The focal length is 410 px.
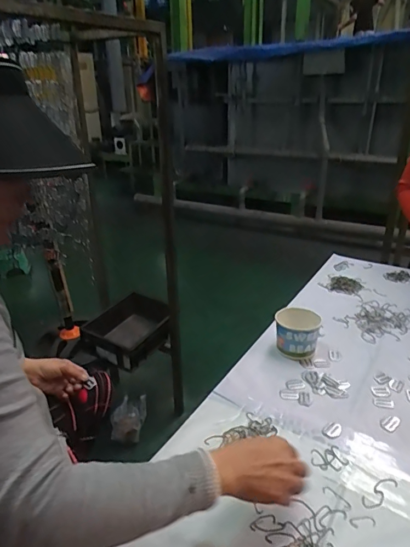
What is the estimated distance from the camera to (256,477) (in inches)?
19.07

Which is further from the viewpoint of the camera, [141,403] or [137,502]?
[141,403]

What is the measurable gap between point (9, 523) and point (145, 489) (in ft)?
0.42

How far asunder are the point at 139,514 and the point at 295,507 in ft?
0.79

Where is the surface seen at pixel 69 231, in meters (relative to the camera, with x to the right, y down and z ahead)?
(-0.421, -0.132, 1.288)

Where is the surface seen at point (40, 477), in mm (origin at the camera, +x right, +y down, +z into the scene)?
(-153, 189, 384)

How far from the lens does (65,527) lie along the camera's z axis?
1.257 ft

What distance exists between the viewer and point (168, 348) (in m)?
1.80

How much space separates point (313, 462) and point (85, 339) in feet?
3.96

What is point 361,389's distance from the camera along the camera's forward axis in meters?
0.77

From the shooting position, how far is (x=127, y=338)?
74.16 inches

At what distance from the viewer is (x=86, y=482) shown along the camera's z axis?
1.333 feet

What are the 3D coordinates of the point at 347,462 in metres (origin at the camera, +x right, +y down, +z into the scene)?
(0.213, 0.282, 0.618)

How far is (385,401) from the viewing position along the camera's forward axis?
741mm

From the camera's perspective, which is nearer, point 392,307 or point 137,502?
point 137,502

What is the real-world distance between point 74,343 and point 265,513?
199.2 cm

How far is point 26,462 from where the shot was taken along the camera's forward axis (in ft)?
1.26

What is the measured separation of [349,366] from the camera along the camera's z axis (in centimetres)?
83.7

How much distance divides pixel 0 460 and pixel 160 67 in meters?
1.49

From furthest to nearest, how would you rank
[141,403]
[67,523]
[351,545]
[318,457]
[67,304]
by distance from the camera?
1. [67,304]
2. [141,403]
3. [318,457]
4. [351,545]
5. [67,523]

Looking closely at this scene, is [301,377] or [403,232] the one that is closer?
[301,377]

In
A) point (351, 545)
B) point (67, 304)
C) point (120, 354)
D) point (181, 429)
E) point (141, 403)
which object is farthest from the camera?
point (67, 304)

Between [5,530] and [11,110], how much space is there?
44.3 cm
